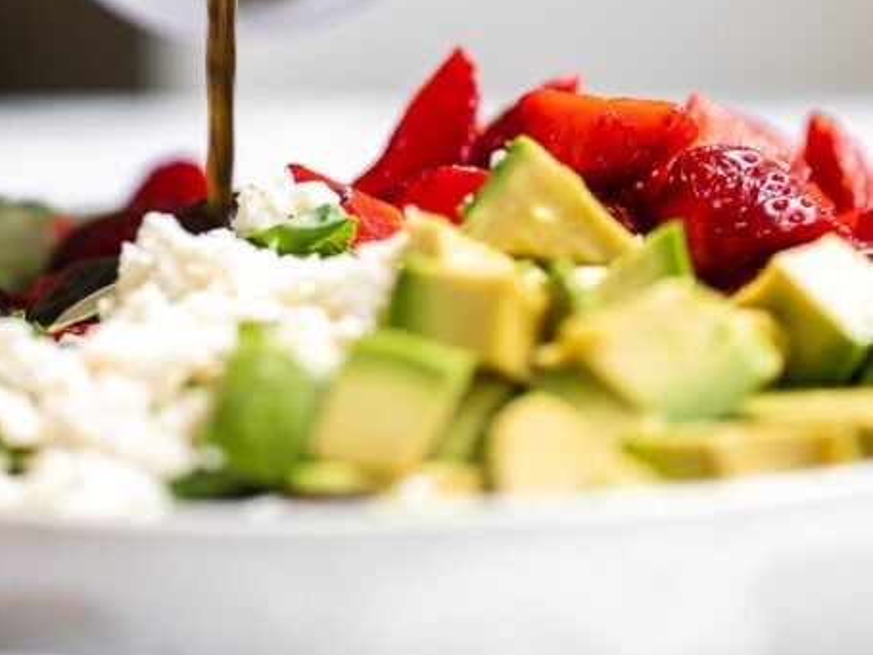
<question>Please report the distance between the lens and the red strawberry @ (x=605, y=133). I need it in cm. Reply in plain English.</question>
<answer>That's 42.6cm.</answer>
<question>Estimate how far the red strawberry @ (x=605, y=133) lies from point (x=649, y=463) in the physical scene. I need it in cm. Reply in plain English.</question>
<answer>roughly 9.8cm</answer>
<question>What depth does the camera see point (x=649, y=463) at, in cm? Reply in plain English.</question>
<answer>About 33.2cm.</answer>
<question>What distance separates point (x=267, y=477) from the camera, in cm? Reply in plain English.</question>
<answer>Looks like 32.8cm.</answer>
<question>Could you estimate how far point (x=847, y=536) is from the camera, in cm? Reply in plain English.</question>
<answer>The camera is 32.6cm from point (x=847, y=536).</answer>
